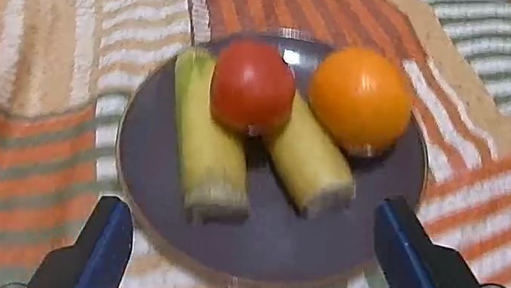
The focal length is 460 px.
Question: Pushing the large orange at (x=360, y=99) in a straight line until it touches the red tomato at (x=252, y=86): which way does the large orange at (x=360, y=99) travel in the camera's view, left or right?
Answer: left

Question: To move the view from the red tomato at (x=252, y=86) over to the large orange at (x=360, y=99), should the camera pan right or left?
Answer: right

